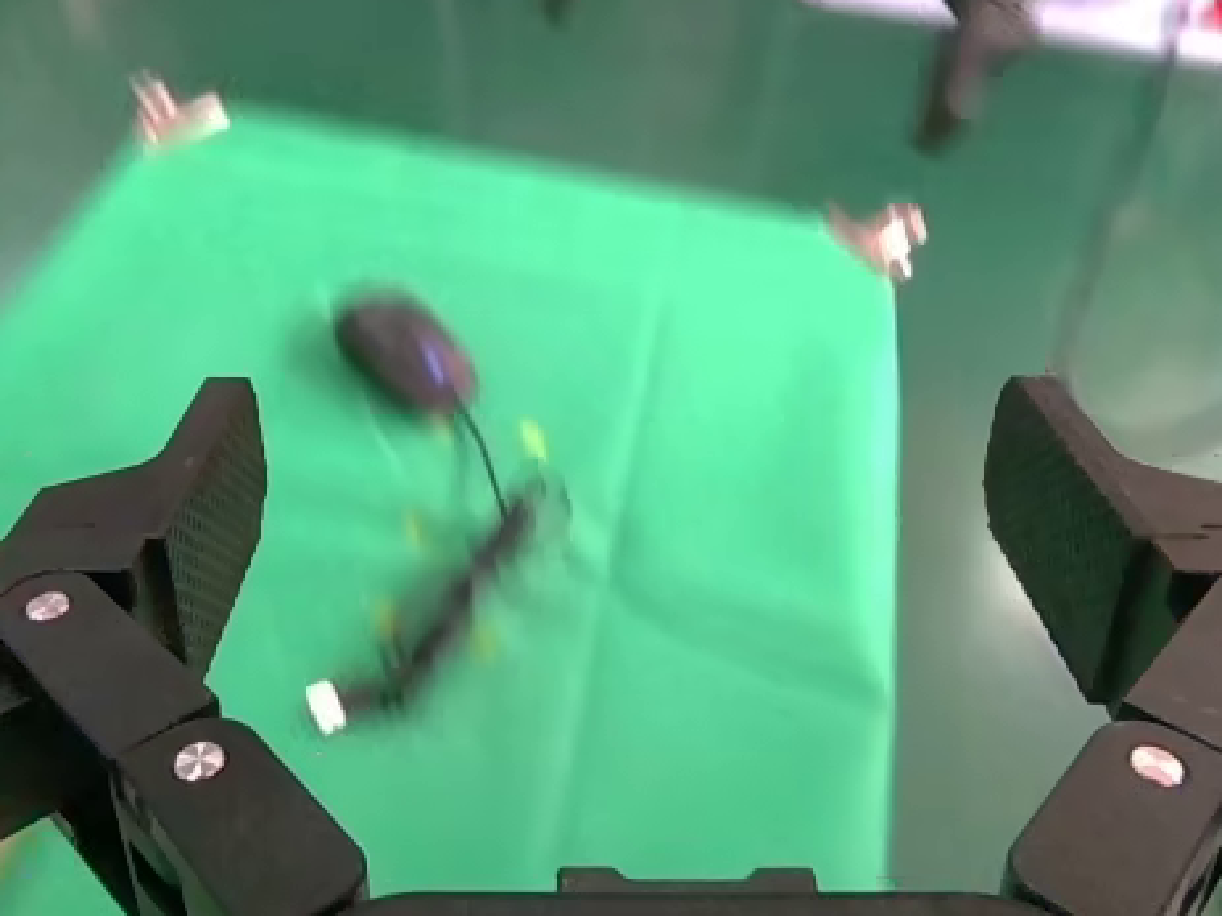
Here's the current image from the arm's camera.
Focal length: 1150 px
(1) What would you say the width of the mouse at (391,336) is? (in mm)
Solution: 53 mm.
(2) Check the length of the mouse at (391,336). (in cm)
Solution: 9 cm.
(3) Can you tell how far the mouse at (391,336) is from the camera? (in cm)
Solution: 66 cm.
